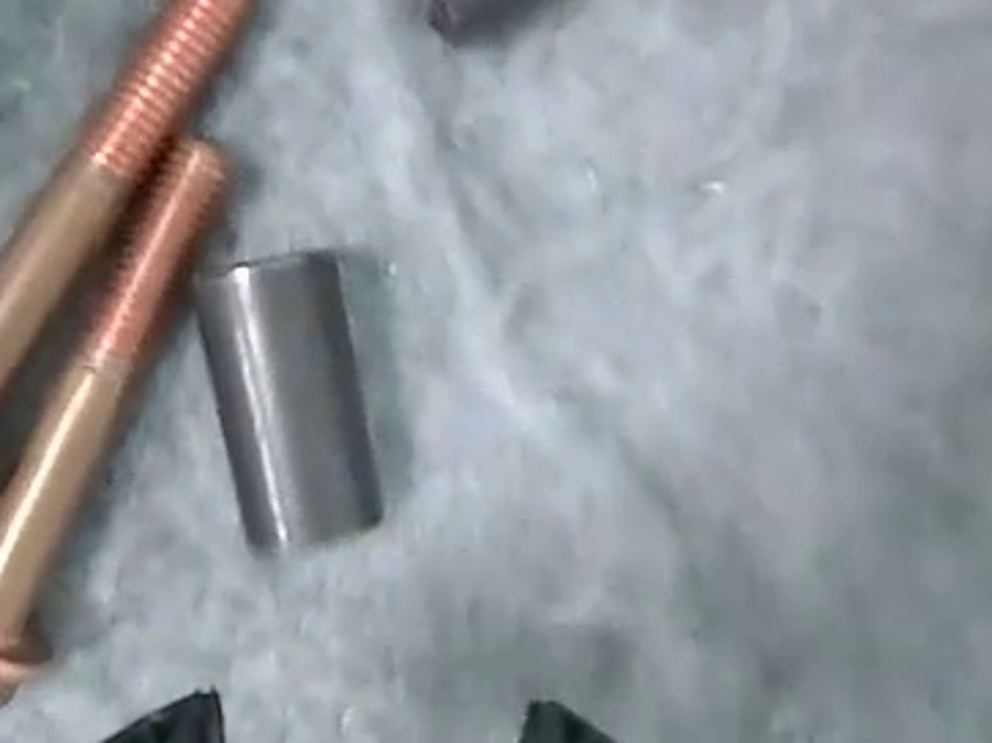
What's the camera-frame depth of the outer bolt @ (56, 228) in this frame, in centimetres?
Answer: ~14.8 centimetres.
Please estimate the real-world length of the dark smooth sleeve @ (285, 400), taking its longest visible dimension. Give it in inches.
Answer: ~1.4 inches.
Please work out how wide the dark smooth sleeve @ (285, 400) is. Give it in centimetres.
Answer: ~1.8 centimetres.
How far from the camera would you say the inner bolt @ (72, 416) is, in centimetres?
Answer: ~15.3 centimetres.
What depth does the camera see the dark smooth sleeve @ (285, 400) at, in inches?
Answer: ~5.9 inches.
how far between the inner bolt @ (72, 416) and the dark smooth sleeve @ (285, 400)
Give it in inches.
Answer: ~1.1 inches.
